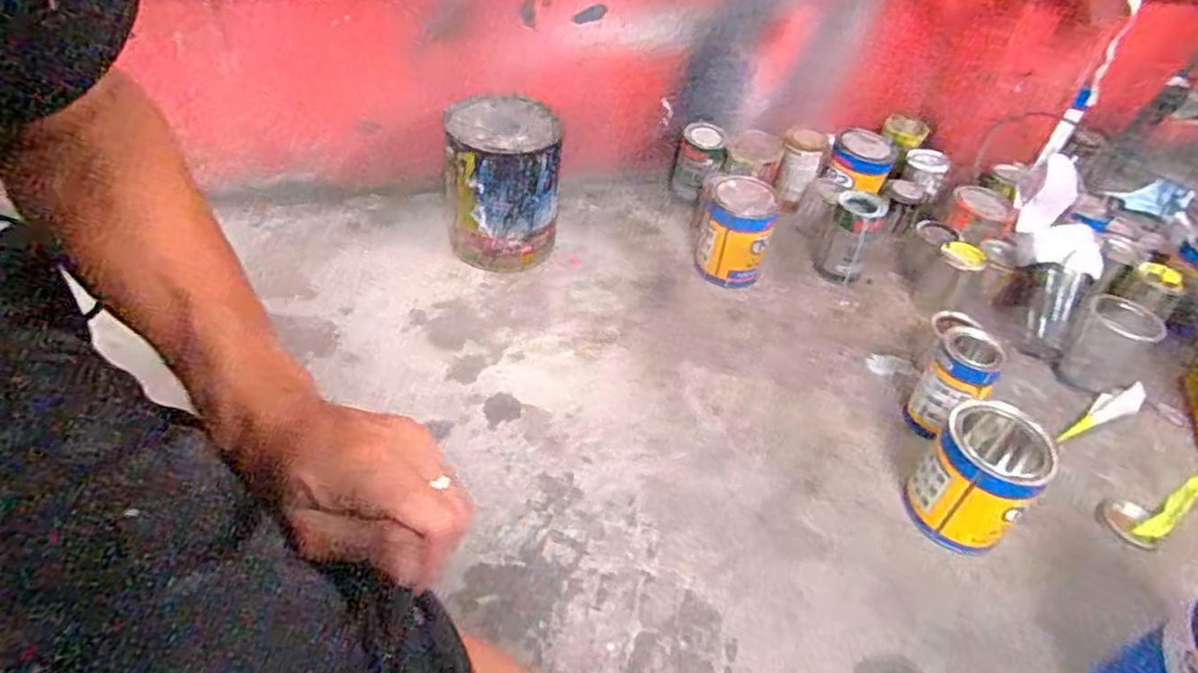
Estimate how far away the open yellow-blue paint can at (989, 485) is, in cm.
72.0
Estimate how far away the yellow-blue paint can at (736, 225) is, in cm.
104.1
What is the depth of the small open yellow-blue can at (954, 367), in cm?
83.8
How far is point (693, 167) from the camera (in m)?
1.13
